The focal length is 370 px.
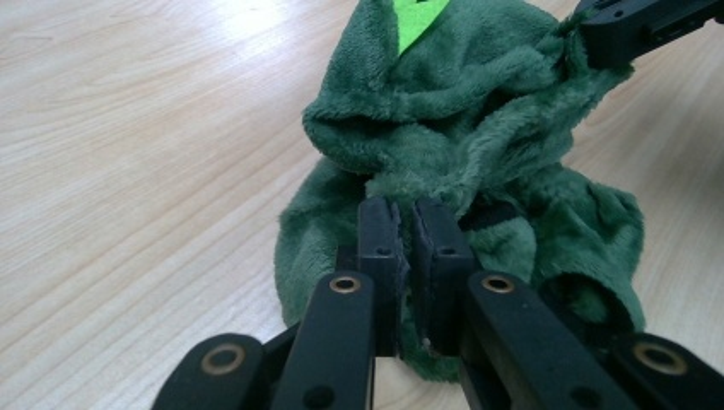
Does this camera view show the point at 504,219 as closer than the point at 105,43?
Yes

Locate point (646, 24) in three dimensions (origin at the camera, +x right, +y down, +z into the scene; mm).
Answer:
(105, -67, 136)

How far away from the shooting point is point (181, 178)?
0.196 meters

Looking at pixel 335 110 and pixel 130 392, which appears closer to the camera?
pixel 335 110

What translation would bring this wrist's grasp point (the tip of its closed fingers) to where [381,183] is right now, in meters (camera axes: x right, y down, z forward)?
(-0.004, -0.014, -0.001)

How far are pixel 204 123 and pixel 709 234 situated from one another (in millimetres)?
303

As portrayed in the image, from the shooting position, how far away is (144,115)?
0.212 m

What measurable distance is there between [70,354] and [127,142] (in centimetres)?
10.9

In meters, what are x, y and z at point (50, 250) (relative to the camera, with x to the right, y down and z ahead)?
(-0.145, 0.021, 0.171)

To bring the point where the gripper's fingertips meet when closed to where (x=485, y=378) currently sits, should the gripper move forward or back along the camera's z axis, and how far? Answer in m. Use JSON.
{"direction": "back", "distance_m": 0.047}

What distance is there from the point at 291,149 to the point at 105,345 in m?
0.128

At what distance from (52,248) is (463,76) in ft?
0.645

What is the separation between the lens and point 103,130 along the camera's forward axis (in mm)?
204

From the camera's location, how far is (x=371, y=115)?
12.1 centimetres

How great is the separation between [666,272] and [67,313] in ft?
0.979

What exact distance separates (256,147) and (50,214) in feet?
0.342

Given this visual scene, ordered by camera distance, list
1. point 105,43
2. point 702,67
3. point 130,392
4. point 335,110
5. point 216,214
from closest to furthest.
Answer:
point 335,110
point 130,392
point 216,214
point 105,43
point 702,67

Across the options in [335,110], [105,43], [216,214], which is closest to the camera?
[335,110]

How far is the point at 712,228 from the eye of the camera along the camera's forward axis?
219 mm

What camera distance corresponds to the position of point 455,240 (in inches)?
3.24

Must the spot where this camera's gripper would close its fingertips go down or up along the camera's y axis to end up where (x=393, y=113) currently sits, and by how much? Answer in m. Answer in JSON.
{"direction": "up", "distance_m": 0.037}

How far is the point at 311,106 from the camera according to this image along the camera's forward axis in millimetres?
124

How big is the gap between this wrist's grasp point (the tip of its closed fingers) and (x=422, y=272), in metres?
0.032

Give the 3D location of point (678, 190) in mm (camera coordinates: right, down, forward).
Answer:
(198, -9, 230)

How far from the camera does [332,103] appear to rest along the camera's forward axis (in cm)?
12.0

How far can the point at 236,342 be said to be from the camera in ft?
0.200

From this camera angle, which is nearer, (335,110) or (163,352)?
(335,110)
